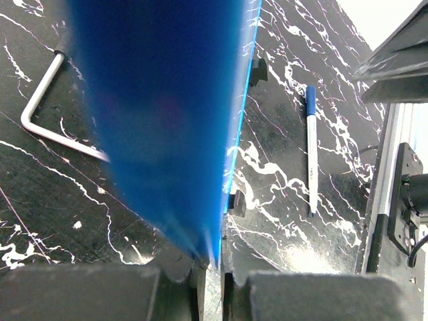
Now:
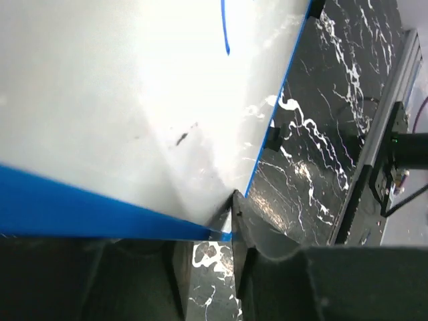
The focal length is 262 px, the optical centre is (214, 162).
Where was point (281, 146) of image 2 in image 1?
[265, 211]
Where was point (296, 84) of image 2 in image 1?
[272, 148]
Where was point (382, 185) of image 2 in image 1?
[404, 235]
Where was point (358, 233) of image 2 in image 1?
hidden
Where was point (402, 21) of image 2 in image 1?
hidden
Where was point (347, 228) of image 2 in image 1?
hidden
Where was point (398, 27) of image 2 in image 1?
hidden
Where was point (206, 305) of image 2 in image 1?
out of view
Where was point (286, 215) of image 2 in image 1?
hidden
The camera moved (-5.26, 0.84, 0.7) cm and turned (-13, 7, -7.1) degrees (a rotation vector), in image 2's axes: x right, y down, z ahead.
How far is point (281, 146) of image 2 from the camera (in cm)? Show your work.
In image 1: (265, 211)
Lens distortion: small
Without the rotation = (265, 211) rotated by (13, -7, 7.1) degrees = (229, 155)
Parallax in x = 229 − 281 = -52 px
Pixels from centre = 229 − 214 = 15 px
Depth = (focal length × move right − pixels from centre × move ahead) / parallax = (262 × (-5.26) − 15 × 0.7) / (-52) = (-1378.12 − 10.5) / (-52) = -1388.62 / (-52) = 26.7 cm
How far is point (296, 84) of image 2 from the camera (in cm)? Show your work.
In image 1: (272, 148)
Lens distortion: small
Without the rotation = (272, 148) rotated by (13, -7, 7.1) degrees = (246, 93)
Parallax in x = 246 − 296 = -50 px
Pixels from centre = 246 − 214 = 32 px
Depth = (focal length × move right − pixels from centre × move ahead) / parallax = (262 × (-5.26) − 32 × 0.7) / (-50) = (-1378.12 − 22.4) / (-50) = -1400.52 / (-50) = 28.0 cm
